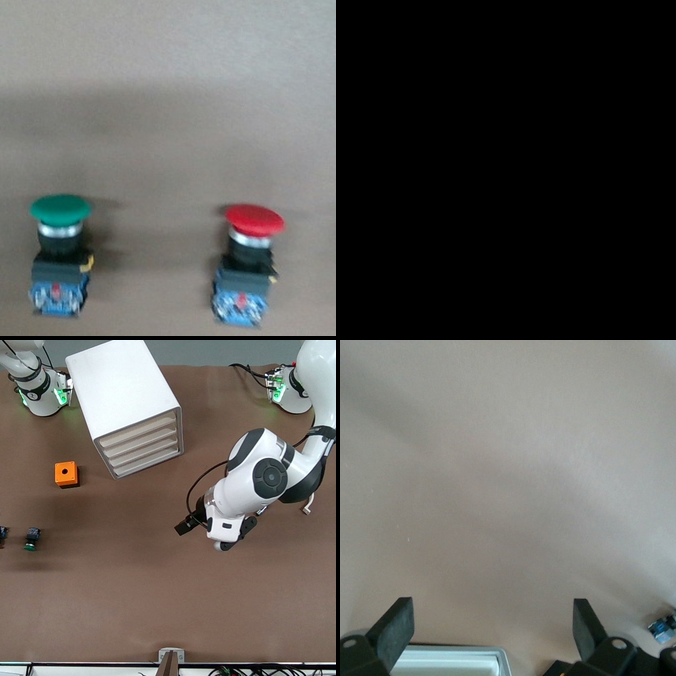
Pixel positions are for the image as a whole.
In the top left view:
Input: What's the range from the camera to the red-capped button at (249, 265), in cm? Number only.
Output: 29.0
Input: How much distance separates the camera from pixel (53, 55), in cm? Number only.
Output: 29.3
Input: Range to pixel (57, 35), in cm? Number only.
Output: 29.0
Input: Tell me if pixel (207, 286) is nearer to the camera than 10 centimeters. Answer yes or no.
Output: no
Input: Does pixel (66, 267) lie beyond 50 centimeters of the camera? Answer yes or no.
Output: no
